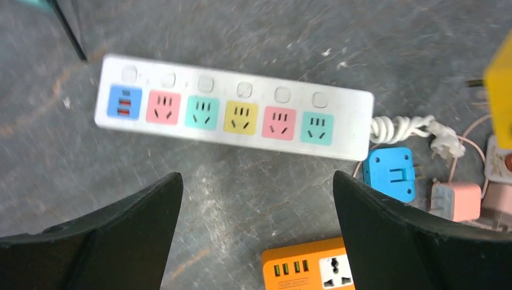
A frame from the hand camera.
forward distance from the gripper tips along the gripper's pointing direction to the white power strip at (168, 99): 13.6 cm.
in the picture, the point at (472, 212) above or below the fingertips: Below.
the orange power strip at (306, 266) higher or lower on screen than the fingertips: Lower.
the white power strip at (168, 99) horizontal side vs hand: Left.
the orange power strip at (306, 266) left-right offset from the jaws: 5.2 cm right.
